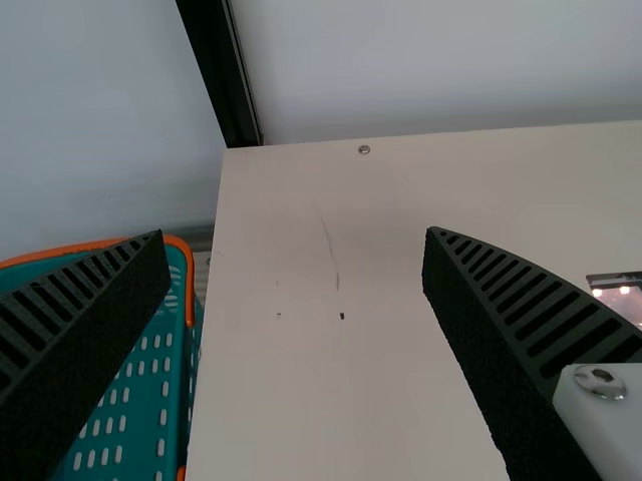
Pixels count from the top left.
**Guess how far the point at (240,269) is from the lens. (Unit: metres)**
0.388 m

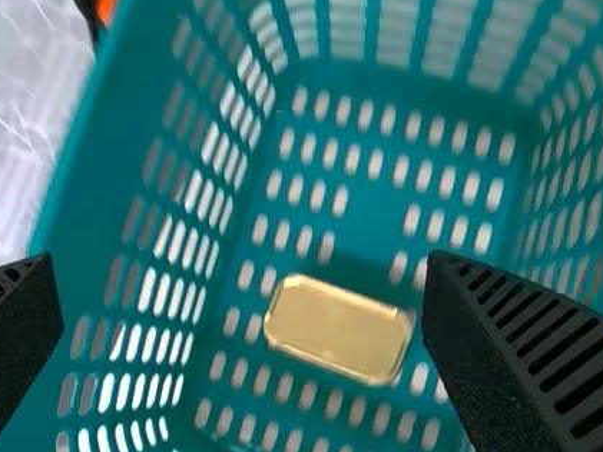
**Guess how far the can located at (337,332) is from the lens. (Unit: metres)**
0.357 m

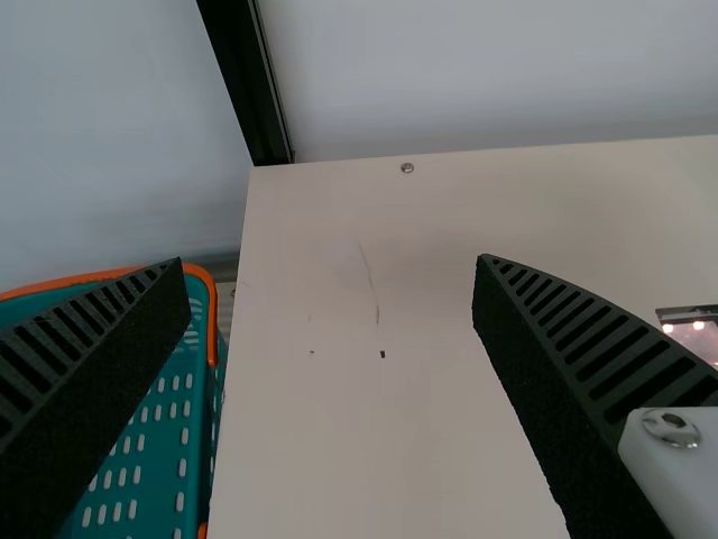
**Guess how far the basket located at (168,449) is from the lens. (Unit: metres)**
0.539 m

